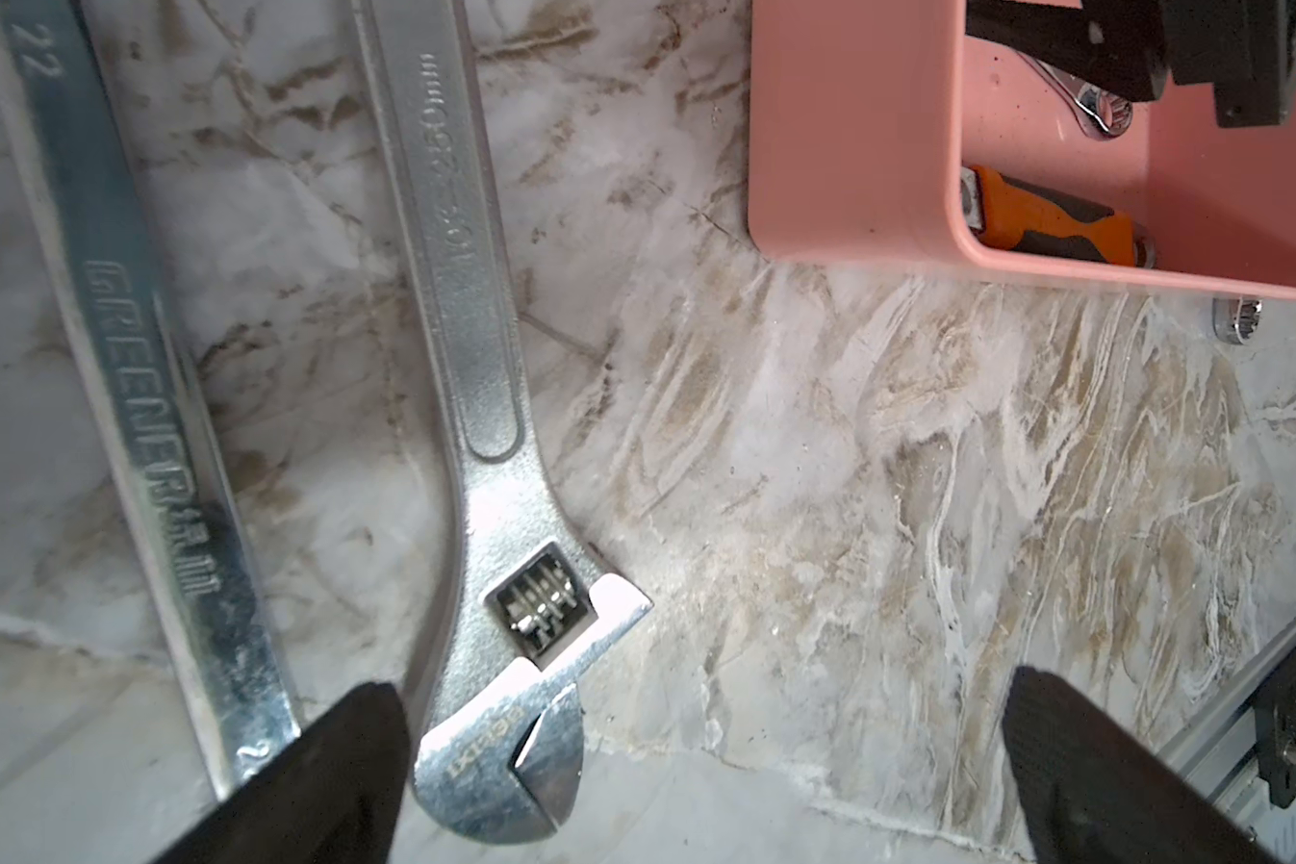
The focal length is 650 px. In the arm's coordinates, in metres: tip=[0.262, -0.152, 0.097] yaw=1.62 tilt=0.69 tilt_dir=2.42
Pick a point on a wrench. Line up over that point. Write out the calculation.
Wrench: pixel (541, 606)
Where the gripper would land: (558, 562)
Error right in the image ≈ -0.004 m
Error up in the image ≈ -0.009 m
Image right, in the arm's axes = (cos(yaw), sin(yaw)) = (cos(1.62), sin(1.62)) = (-0.049, 0.999)
Image up, in the arm's axes = (-sin(yaw), cos(yaw)) = (-0.999, -0.049)
Move = error right × image right + error up × image up = -0.004 × (-0.049, 0.999) + (-0.009) × (-0.999, -0.049) = (0.009, -0.004) m
Goal = tip + move = (0.262, -0.152) + (0.009, -0.004) = (0.271, -0.156) m
Distance to move = √(0.009² + (-0.004)²) = 0.010 m
Lined up already (within 0.02 m)? 0.010 < 0.02, so yes
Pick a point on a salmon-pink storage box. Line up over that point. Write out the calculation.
Salmon-pink storage box: pixel (887, 101)
Where the gripper would land: (558, 562)
Error right in the image ≈ 0.053 m
Error up in the image ≈ 0.099 m
Image right, in the arm's axes = (cos(yaw), sin(yaw)) = (cos(1.62), sin(1.62)) = (-0.049, 0.999)
Image up, in the arm's axes = (-sin(yaw), cos(yaw)) = (-0.999, -0.049)
Move = error right × image right + error up × image up = 0.053 × (-0.049, 0.999) + 0.099 × (-0.999, -0.049) = (-0.101, 0.048) m
Goal = tip + move = (0.262, -0.152) + (-0.101, 0.048) = (0.161, -0.104) m
Distance to move = √((-0.101)² + 0.048²) = 0.112 m
Lined up already (within 0.02 m)? 0.112 ≥ 0.02, so no
